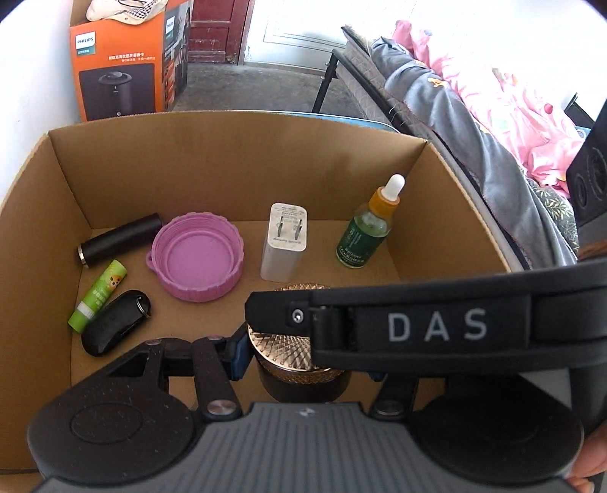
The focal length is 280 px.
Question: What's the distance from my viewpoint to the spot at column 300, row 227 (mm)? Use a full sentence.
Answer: The spot at column 300, row 227 sits 208 mm from the camera.

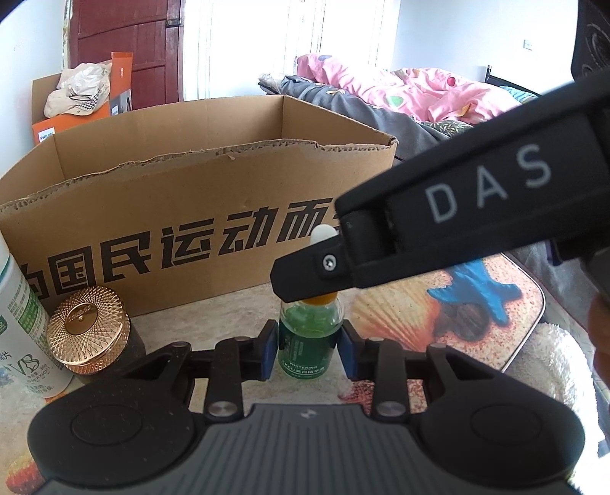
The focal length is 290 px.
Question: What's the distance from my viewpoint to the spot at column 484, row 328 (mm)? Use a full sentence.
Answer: The spot at column 484, row 328 sits 207 mm from the camera.

